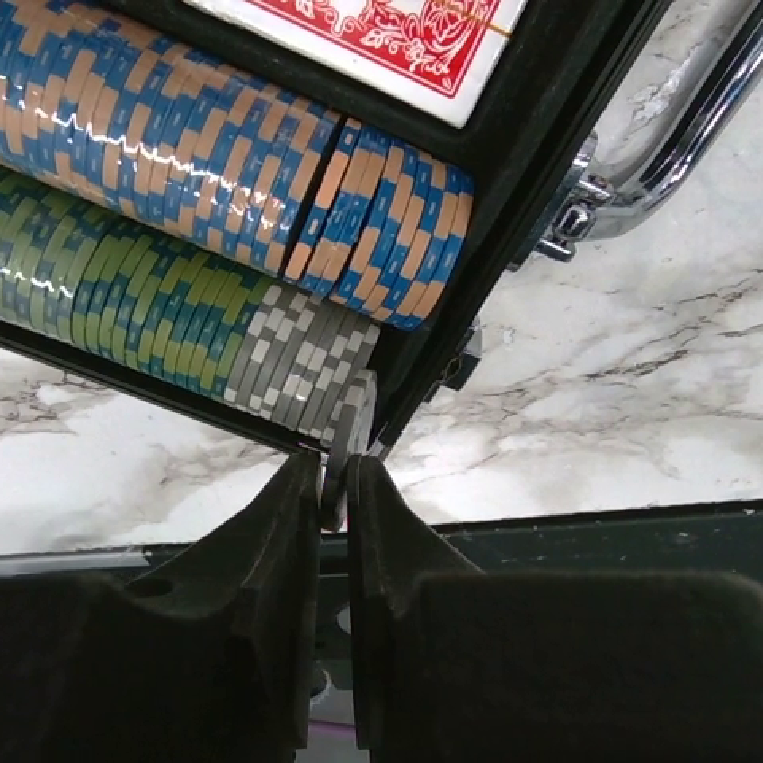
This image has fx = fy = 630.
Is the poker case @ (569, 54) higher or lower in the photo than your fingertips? higher
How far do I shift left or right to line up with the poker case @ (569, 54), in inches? 1.7 in to the right
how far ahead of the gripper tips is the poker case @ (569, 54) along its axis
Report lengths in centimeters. 3.3 cm
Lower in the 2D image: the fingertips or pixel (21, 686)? pixel (21, 686)
